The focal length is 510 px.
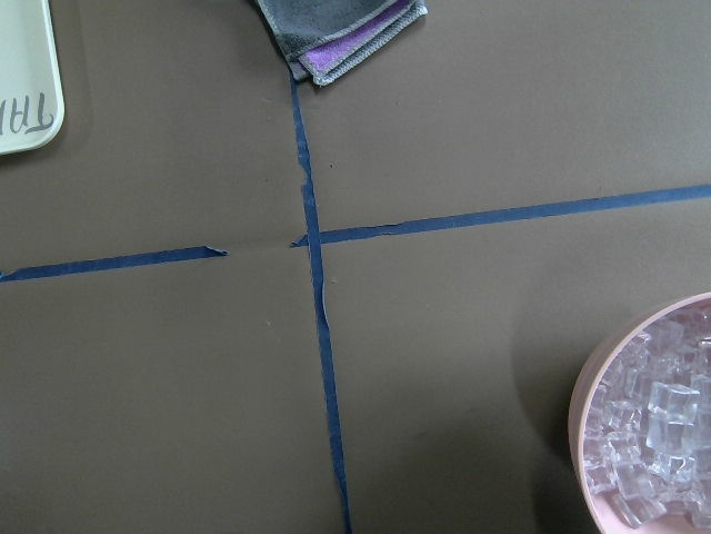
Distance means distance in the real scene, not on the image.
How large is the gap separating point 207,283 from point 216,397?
96 mm

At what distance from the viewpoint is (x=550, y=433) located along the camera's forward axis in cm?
41.5

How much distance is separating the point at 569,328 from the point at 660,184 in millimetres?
135

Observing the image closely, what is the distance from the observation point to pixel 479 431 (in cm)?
41.8

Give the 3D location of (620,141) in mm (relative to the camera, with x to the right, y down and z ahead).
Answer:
(210, -98, 409)

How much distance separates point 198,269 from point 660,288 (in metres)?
0.38

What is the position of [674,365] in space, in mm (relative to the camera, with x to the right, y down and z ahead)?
(221, 70, 357)

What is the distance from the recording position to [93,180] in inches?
17.01

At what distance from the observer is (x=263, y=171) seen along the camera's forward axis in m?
0.42

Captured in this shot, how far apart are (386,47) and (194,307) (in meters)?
0.27

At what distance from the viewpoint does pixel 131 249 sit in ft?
1.42

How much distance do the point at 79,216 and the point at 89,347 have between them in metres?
0.11

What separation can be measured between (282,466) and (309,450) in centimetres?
2.7

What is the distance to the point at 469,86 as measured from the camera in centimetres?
41.5

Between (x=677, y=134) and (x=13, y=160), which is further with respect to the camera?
(x=13, y=160)

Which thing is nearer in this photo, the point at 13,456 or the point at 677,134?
the point at 677,134

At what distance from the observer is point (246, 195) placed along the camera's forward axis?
426 millimetres

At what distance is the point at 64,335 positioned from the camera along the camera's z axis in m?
0.43

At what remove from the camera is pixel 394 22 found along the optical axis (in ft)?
1.34

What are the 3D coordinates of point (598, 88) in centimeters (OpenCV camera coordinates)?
(19.2, -14.1, 40.9)
